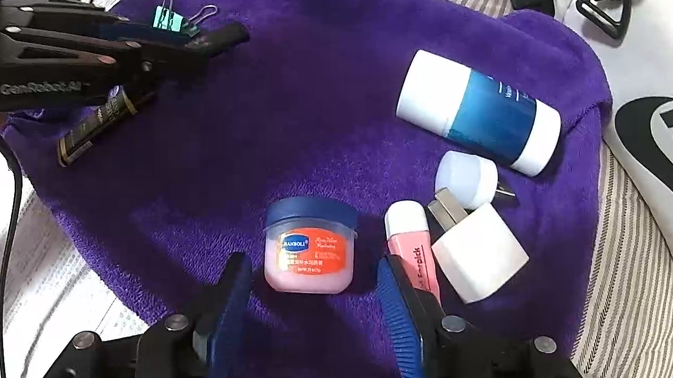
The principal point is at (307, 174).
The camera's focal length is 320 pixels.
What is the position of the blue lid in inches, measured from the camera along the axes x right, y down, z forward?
(-0.3, 0.4, 4.6)
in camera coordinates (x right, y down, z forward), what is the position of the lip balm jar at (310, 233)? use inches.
(-0.1, 0.8, 4.5)
